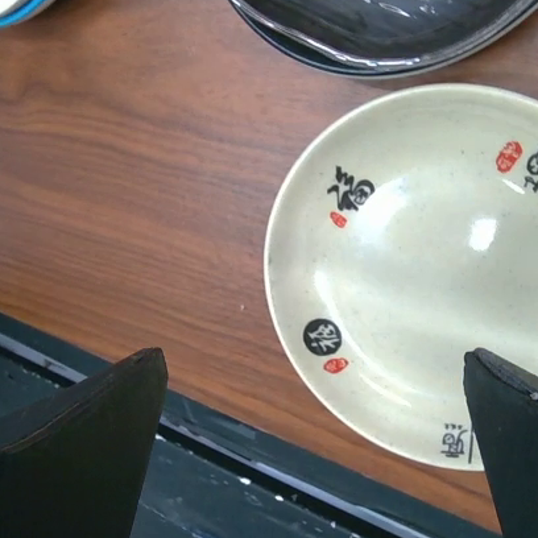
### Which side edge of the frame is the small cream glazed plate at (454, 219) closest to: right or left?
right

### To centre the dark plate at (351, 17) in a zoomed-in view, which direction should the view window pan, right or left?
right

